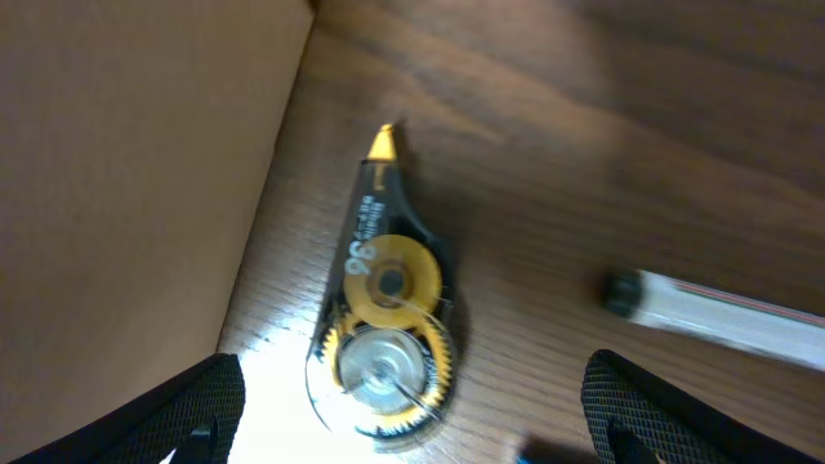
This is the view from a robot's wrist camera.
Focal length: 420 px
The left-right offset of the black cap @ (624, 294) with respect to the end effector is 6.4 centimetres right.
The camera is separated from the black cap @ (624, 294) by 12.4 centimetres.
